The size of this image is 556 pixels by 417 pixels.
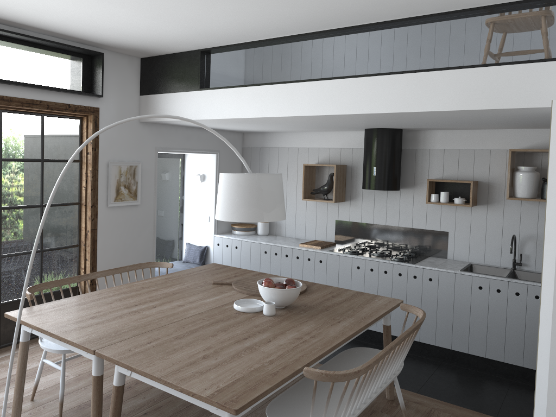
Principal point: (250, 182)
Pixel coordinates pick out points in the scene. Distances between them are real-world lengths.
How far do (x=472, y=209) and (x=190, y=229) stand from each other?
11.8 ft

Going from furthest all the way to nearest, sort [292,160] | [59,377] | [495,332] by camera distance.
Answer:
[292,160] → [495,332] → [59,377]

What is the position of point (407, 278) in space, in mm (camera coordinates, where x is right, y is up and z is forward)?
(1613, -984, 4915)

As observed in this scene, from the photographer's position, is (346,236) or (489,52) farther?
(346,236)

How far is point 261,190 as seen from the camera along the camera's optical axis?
112 inches

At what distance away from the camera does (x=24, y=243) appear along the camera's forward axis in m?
4.46

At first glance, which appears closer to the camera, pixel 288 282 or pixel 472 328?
pixel 288 282

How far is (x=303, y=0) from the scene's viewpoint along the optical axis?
10.6ft

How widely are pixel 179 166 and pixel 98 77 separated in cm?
209

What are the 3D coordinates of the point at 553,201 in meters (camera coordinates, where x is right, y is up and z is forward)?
(1.12, -0.07, 1.78)

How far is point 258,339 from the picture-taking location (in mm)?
2724

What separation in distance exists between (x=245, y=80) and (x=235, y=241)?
2431 mm

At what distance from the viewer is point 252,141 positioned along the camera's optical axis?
6.74 m

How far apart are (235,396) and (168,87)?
3616 mm

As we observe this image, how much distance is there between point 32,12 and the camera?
12.1 feet

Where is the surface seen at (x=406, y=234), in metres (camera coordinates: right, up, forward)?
(1.78, -0.59, 5.48)

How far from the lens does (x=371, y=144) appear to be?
17.3ft

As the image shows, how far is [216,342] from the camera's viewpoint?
2.66 m

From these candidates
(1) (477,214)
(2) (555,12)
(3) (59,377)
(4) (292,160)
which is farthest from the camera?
(4) (292,160)

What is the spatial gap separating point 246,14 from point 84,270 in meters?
3.03

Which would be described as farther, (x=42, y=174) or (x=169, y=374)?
(x=42, y=174)

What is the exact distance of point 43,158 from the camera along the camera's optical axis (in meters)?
4.56

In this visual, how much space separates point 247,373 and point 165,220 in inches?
173
